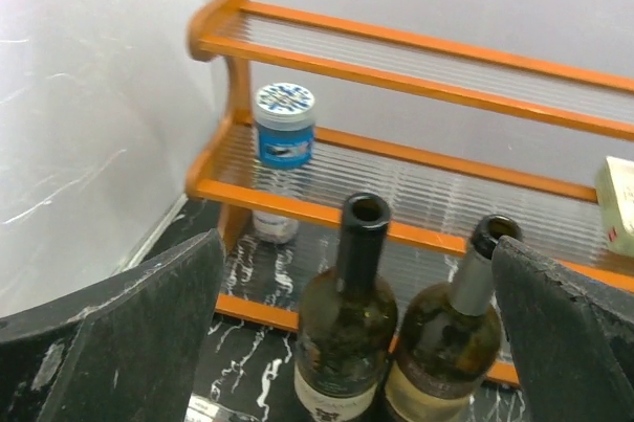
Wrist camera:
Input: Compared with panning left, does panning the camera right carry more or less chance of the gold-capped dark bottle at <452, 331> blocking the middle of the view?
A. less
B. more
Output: B.
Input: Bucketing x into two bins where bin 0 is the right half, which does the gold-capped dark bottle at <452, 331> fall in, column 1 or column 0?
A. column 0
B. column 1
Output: A.
